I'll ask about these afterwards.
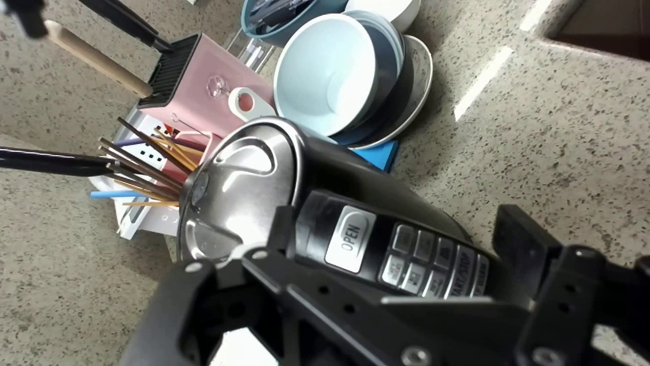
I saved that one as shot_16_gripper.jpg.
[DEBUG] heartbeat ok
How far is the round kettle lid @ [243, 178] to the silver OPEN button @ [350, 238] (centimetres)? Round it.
About 8cm
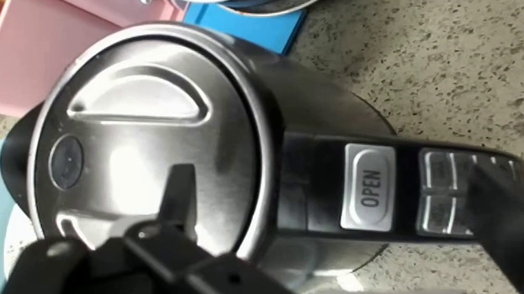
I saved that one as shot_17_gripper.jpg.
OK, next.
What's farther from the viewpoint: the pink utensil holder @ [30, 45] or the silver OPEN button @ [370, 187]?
The pink utensil holder
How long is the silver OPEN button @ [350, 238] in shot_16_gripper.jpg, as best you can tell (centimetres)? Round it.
About 3cm
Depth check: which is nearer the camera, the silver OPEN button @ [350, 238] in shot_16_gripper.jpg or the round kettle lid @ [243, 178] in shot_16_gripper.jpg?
The silver OPEN button
